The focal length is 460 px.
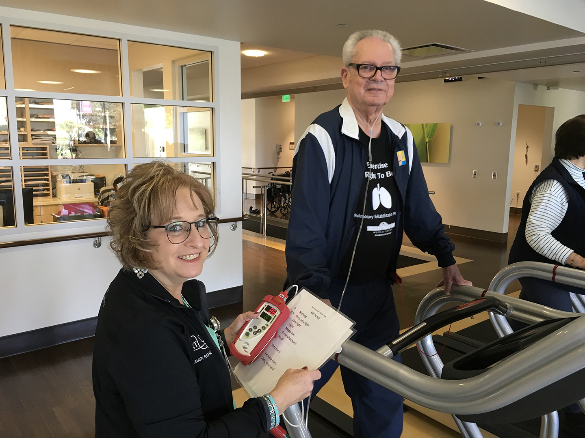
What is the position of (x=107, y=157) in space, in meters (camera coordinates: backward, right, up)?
(-3.82, -1.54, 0.51)

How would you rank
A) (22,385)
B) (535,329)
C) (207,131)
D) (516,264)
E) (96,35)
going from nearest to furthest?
(535,329) → (516,264) → (22,385) → (96,35) → (207,131)

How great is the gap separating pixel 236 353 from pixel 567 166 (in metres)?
2.00

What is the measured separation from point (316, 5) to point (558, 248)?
2.27 meters

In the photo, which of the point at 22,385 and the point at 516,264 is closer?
the point at 516,264

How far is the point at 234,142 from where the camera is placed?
14.7 feet

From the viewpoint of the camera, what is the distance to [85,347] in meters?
3.67

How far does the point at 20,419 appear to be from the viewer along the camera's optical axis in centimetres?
270

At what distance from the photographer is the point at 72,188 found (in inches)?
146

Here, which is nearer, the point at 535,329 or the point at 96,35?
the point at 535,329

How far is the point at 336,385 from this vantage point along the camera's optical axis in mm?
3041

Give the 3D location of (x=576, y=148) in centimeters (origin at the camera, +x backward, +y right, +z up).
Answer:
(-230, 142, 35)

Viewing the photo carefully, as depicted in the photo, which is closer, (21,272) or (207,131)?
(21,272)

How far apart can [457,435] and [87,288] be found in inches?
118

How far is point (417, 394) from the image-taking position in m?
1.00

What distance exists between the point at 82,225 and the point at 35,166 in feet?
1.89

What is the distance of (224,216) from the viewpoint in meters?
4.51

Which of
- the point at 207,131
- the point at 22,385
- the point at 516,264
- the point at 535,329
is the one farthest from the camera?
the point at 207,131

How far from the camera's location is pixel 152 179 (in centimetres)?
107

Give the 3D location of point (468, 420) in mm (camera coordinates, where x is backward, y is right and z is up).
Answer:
(-1014, 388, -447)

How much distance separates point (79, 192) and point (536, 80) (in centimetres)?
711

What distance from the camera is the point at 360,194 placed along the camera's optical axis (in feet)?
5.37

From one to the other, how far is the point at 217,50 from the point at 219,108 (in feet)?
1.72
